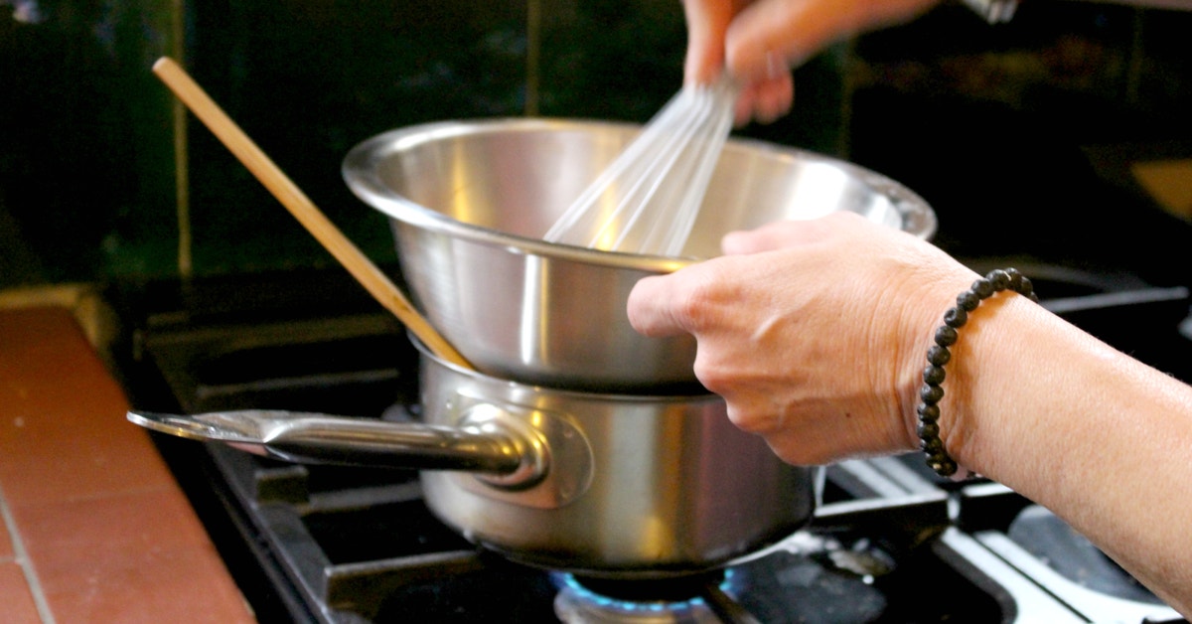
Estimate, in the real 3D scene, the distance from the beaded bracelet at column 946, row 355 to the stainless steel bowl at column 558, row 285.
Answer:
~16.0 centimeters
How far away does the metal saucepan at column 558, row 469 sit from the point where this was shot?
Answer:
~80.8 centimeters
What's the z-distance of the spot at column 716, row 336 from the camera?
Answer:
~75.2 centimeters
